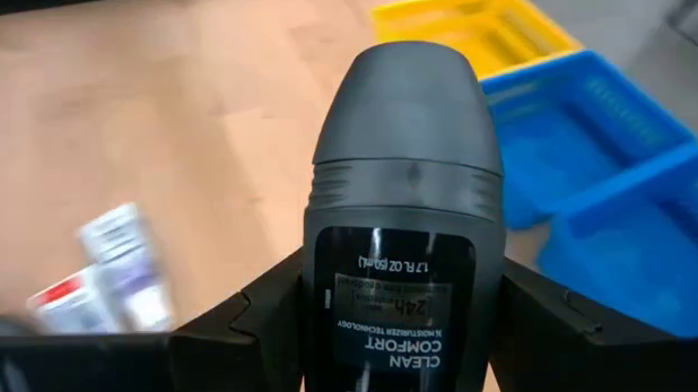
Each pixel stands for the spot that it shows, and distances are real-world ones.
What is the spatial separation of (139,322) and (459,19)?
0.373m

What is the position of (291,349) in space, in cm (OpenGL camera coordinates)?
(-1.2, -3.2, -7.7)

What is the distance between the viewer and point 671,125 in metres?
0.264

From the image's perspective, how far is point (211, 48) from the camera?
363 mm

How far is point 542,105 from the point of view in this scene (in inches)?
12.95

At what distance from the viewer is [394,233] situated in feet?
0.241

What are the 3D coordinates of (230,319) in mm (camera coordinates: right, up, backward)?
(-20, -21, -63)

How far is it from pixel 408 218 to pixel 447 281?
0.59 inches

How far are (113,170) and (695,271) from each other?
43.7 cm

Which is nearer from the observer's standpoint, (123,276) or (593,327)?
(593,327)

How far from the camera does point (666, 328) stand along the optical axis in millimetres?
236

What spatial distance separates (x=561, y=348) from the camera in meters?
0.062

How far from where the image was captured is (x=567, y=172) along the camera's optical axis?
0.992 ft

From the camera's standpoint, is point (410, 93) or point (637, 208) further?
point (637, 208)

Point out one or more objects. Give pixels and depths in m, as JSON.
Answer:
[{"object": "dark deodorant bottle", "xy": [399, 234], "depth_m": 0.073}, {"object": "blue bin", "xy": [605, 140], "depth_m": 0.308}]

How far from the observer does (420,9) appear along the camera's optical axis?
0.339 metres

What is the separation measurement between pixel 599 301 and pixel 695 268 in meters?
0.126

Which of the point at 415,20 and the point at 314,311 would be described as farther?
the point at 415,20
